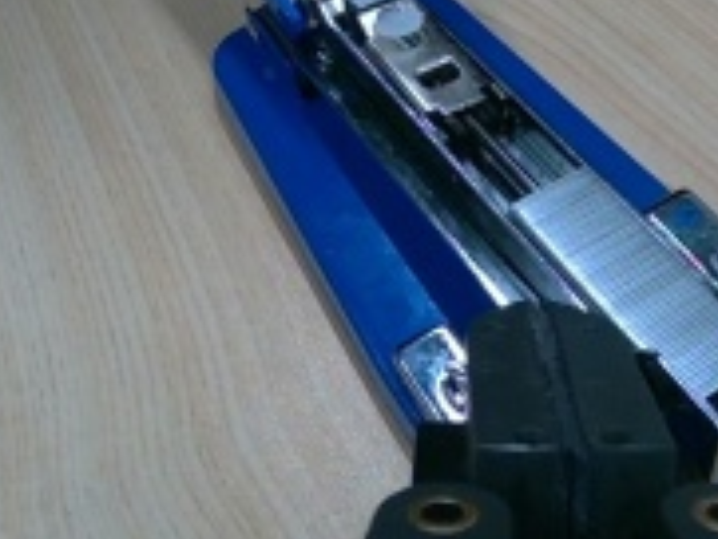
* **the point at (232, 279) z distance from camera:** 153mm.
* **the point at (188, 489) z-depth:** 131mm.
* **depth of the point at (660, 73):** 165mm.
